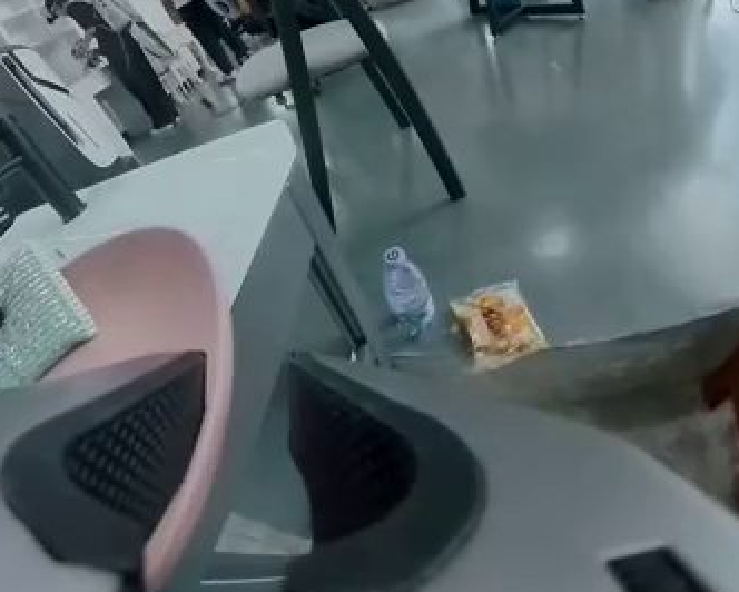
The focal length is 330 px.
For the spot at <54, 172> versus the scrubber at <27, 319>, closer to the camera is the scrubber at <27, 319>.
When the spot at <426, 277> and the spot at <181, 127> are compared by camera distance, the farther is the spot at <181, 127>.
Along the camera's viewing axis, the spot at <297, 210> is 28.1 cm out.
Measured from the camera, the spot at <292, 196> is 27.2 cm away.
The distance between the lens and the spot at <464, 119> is 101.1 cm.
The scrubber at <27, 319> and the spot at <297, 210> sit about 22.5 cm from each other.
